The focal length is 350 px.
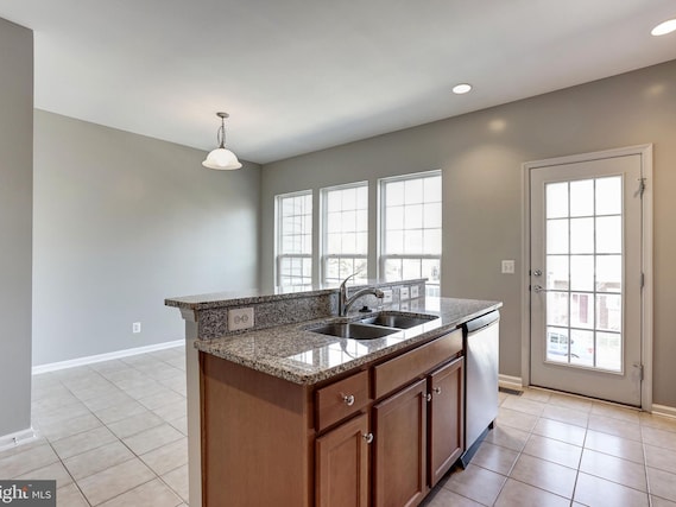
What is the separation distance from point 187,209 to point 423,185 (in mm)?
3140

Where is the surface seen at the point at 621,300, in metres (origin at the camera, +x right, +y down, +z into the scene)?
(2.27, 0.38, 2.72)

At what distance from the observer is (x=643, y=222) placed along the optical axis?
2.62m

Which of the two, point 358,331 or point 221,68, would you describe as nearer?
point 358,331

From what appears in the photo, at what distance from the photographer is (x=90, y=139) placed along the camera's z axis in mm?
4042

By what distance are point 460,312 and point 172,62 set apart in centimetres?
274

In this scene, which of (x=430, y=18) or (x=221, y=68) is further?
(x=221, y=68)

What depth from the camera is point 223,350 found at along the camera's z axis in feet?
4.28

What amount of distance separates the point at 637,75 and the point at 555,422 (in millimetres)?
2717

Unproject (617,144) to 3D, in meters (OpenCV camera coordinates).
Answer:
(2.24, -0.87, 2.73)

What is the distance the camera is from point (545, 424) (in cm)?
247

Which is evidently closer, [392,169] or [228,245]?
[392,169]

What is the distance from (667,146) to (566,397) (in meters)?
2.13

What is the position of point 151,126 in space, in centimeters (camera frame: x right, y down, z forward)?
(-211, -144, 412)

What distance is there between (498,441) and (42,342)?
4342 millimetres

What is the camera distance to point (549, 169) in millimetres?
3032

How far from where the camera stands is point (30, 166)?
247cm

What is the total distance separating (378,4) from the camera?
2.03 metres

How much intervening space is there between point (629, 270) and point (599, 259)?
0.21 meters

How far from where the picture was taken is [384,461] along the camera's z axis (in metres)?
1.39

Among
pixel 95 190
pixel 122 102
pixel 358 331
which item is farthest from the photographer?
pixel 95 190

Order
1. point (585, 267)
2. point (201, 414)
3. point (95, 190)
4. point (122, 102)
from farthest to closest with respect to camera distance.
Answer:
point (95, 190), point (122, 102), point (585, 267), point (201, 414)

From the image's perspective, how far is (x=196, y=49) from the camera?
253cm
